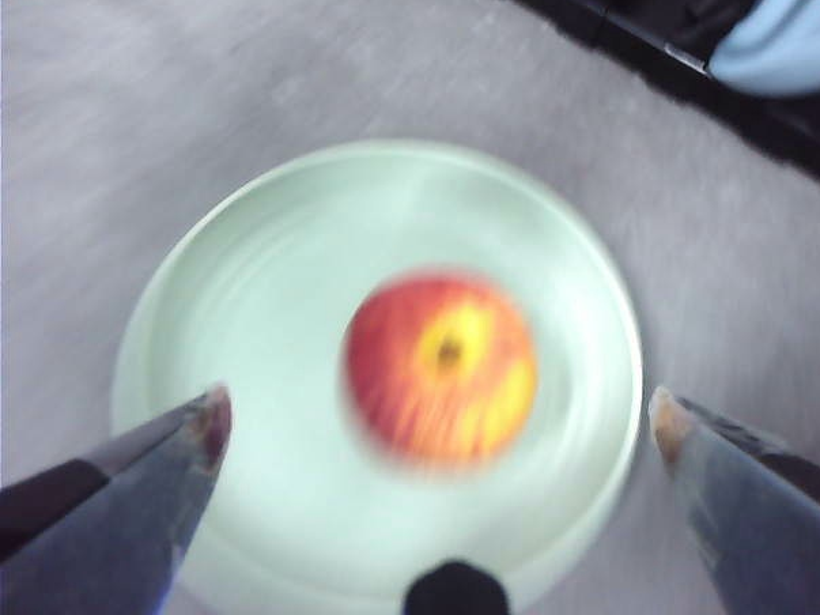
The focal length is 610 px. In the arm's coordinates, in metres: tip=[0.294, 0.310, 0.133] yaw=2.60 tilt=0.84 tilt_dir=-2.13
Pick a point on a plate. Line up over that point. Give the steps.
Plate: at (316, 527)
Going straight down, the gripper lands at: (440, 464)
Offset right in the image ≈ -0.047 m
Offset up in the image ≈ -0.013 m
Image right, in the arm's axes = (cos(yaw), sin(yaw)) = (cos(2.60), sin(2.60)) = (-0.857, 0.516)
Image up, in the arm's axes = (-sin(yaw), cos(yaw)) = (-0.516, -0.857)
Move = offset right * image right + offset up * image up = -0.047 * (-0.857, 0.516) + (-0.013) * (-0.516, -0.857) = (0.047, -0.013) m
Target = tip + move = (0.294, 0.310) + (0.047, -0.013) = (0.341, 0.297) m
Length of the move = sqrt(0.047^2 + (-0.013)^2) = 0.049 m
Already lined up (within 0.02 m)? 0.049 >= 0.02, so no
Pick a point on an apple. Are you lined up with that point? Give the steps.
Apple: at (439, 350)
Going straight down, the gripper lands at: (440, 464)
Offset right in the image ≈ -0.001 m
Offset up in the image ≈ 0.032 m
Image right, in the arm's axes = (cos(yaw), sin(yaw)) = (cos(2.60), sin(2.60)) = (-0.857, 0.516)
Image up, in the arm's axes = (-sin(yaw), cos(yaw)) = (-0.516, -0.857)
Move = offset right * image right + offset up * image up = -0.001 * (-0.857, 0.516) + 0.032 * (-0.516, -0.857) = (-0.016, -0.028) m
Target = tip + move = (0.294, 0.310) + (-0.016, -0.028) = (0.278, 0.282) m
Length of the move = sqrt((-0.016)^2 + (-0.028)^2) = 0.032 m
Lined up (within 0.02 m)? 0.032 >= 0.02, so no
